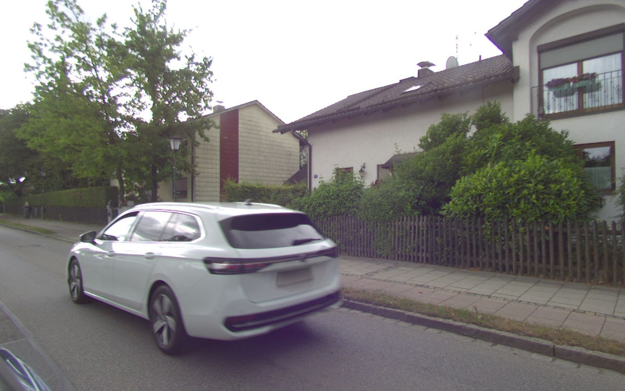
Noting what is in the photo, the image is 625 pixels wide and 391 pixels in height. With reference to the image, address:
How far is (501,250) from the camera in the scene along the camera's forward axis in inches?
267

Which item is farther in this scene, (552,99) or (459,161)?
(552,99)

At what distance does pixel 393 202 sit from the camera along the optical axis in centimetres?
843

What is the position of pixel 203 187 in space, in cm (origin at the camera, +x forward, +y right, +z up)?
(2412, -715, 51)

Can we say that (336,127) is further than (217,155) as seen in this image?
No

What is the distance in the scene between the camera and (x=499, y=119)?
859cm

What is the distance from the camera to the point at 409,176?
9093mm

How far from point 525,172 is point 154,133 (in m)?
18.9

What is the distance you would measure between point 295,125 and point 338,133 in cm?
193

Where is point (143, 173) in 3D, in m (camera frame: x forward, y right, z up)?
(20.93, -9.57, 1.23)

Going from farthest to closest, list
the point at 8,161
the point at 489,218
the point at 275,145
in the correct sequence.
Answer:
the point at 8,161, the point at 275,145, the point at 489,218

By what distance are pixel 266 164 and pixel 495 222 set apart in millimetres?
22330

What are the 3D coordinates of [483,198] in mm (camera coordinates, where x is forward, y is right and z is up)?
(7103, 3347, -52)

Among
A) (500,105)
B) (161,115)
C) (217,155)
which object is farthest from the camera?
(217,155)

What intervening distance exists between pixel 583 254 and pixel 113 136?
74.7 ft

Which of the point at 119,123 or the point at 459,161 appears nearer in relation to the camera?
the point at 459,161

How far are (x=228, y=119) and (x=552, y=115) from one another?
20.2 m

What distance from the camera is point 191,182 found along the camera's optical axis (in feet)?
79.1

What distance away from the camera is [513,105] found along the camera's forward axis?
10.7m

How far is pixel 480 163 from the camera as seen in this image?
7.69 meters

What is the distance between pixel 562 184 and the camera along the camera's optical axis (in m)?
6.32

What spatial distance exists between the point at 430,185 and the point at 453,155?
34.6 inches

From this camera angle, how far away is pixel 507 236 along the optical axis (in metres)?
6.75
